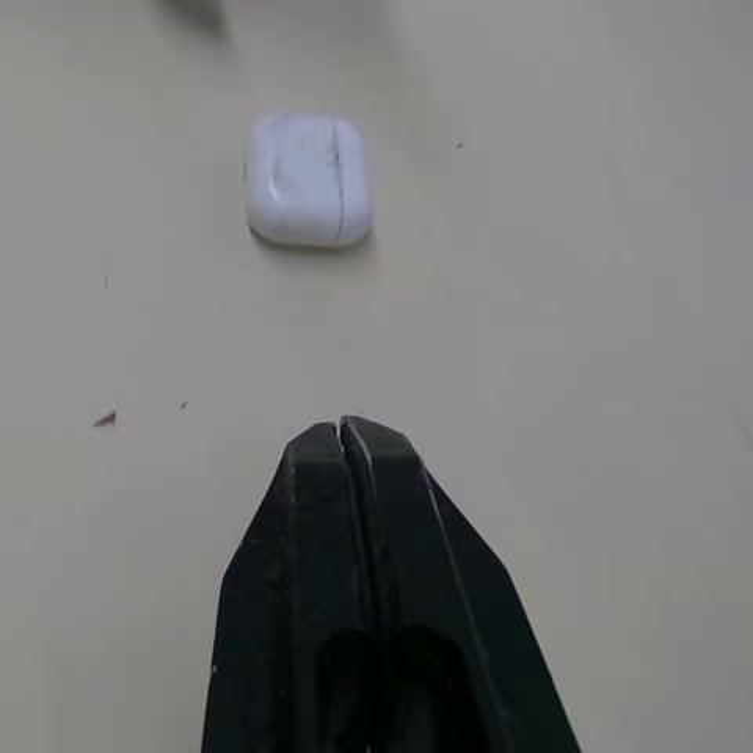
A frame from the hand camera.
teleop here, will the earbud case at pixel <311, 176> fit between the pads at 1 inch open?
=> no
